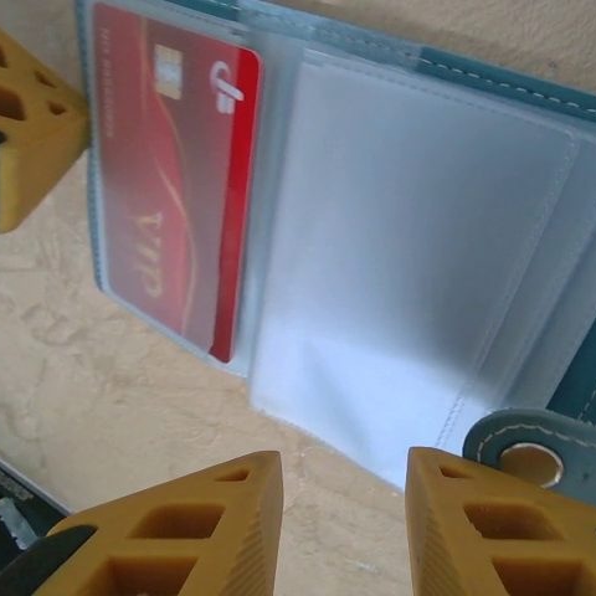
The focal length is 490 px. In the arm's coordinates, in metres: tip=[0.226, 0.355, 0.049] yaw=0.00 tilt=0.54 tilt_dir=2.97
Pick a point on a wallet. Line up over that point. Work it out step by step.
Wallet: at (437, 248)
Where the gripper would land: (408, 397)
Gap right in the picture ≈ 0.005 m
Gap up in the picture ≈ 0.037 m
Picture right, in the arm's axes = (cos(yaw), sin(yaw)) = (cos(0.00), sin(0.00)) = (1.000, 0.000)
Picture up, in the arm's axes = (-sin(yaw), cos(yaw)) = (0.000, 1.000)
Move = gap right × picture right + gap up × picture up = 0.005 × (1.000, 0.000) + 0.037 × (0.000, 1.000) = (0.005, 0.037) m
Goal = tip + move = (0.226, 0.355) + (0.005, 0.037) = (0.231, 0.392) m
Length of the move = √(0.005² + 0.037²) = 0.037 m
Already lined up (within 0.02 m)? 0.037 ≥ 0.02, so no
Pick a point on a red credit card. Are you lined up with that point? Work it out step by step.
Red credit card: at (178, 90)
Where the gripper would land: (408, 397)
Gap right in the picture ≈ -0.059 m
Gap up in the picture ≈ 0.069 m
Picture right, in the arm's axes = (cos(yaw), sin(yaw)) = (cos(0.00), sin(0.00)) = (1.000, 0.000)
Picture up, in the arm's axes = (-sin(yaw), cos(yaw)) = (0.000, 1.000)
Move = gap right × picture right + gap up × picture up = -0.059 × (1.000, 0.000) + 0.069 × (0.000, 1.000) = (-0.059, 0.069) m
Goal = tip + move = (0.226, 0.355) + (-0.059, 0.069) = (0.167, 0.424) m
Length of the move = √((-0.059)² + 0.069²) = 0.091 m
Lined up (within 0.02 m)? 0.091 ≥ 0.02, so no
